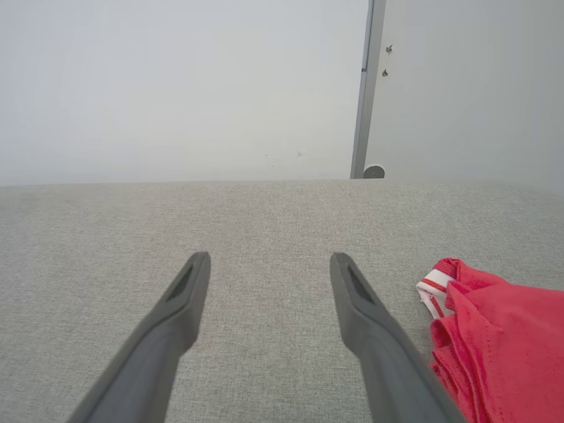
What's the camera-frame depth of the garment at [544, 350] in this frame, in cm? 15.9 cm or so.
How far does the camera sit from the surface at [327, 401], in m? Close to 0.183 m.
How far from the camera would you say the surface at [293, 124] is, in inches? 21.7 in from the camera.
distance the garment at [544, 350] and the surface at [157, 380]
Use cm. About 19.2 cm, straight-line.
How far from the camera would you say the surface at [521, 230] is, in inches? 12.3 in or so.
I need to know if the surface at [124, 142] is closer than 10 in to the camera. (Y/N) N
